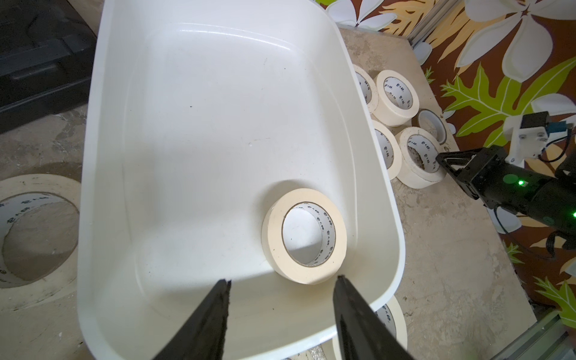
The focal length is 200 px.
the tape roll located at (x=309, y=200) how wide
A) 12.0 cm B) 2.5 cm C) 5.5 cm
A)
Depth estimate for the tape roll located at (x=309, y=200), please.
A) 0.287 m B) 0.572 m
A)
